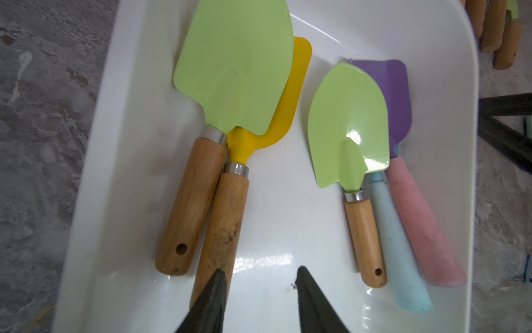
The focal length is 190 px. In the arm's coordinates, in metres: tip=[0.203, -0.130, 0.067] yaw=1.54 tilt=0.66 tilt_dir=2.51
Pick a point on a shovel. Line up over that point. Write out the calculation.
Shovel: pixel (348, 113)
Going straight down, the gripper lands at: (235, 245)
Error right in the picture ≈ 0.092 m
Error up in the picture ≈ 0.099 m
Picture right, in the arm's axes = (cos(yaw), sin(yaw)) = (cos(1.54), sin(1.54)) = (0.031, 1.000)
Picture up, in the arm's axes = (-sin(yaw), cos(yaw)) = (-1.000, 0.031)
Move = error right × picture right + error up × picture up = 0.092 × (0.031, 1.000) + 0.099 × (-1.000, 0.031) = (-0.096, 0.095) m
New position = tip + move = (0.203, -0.130) + (-0.096, 0.095) = (0.107, -0.035) m
Distance to move = √((-0.096)² + 0.095²) = 0.135 m
Lined up before the move (within 0.02 m)? 0.135 ≥ 0.02, so no
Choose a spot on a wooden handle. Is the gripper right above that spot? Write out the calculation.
Wooden handle: pixel (207, 154)
Going straight down, the gripper lands at: (235, 245)
Error right in the picture ≈ -0.024 m
Error up in the picture ≈ 0.061 m
Picture right, in the arm's axes = (cos(yaw), sin(yaw)) = (cos(1.54), sin(1.54)) = (0.031, 1.000)
Picture up, in the arm's axes = (-sin(yaw), cos(yaw)) = (-1.000, 0.031)
Move = error right × picture right + error up × picture up = -0.024 × (0.031, 1.000) + 0.061 × (-1.000, 0.031) = (-0.062, -0.022) m
New position = tip + move = (0.203, -0.130) + (-0.062, -0.022) = (0.141, -0.152) m
Distance to move = √((-0.062)² + (-0.022)²) = 0.066 m
Lined up (within 0.02 m)? 0.066 ≥ 0.02, so no
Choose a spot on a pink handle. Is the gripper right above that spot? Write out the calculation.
Pink handle: pixel (442, 271)
Going straight down, the gripper lands at: (235, 245)
Error right in the picture ≈ 0.144 m
Error up in the picture ≈ -0.019 m
Picture right, in the arm's axes = (cos(yaw), sin(yaw)) = (cos(1.54), sin(1.54)) = (0.031, 1.000)
Picture up, in the arm's axes = (-sin(yaw), cos(yaw)) = (-1.000, 0.031)
Move = error right × picture right + error up × picture up = 0.144 × (0.031, 1.000) + (-0.019) × (-1.000, 0.031) = (0.023, 0.143) m
New position = tip + move = (0.203, -0.130) + (0.023, 0.143) = (0.226, 0.013) m
Distance to move = √(0.023² + 0.143²) = 0.145 m
Lined up (within 0.02 m)? 0.145 ≥ 0.02, so no
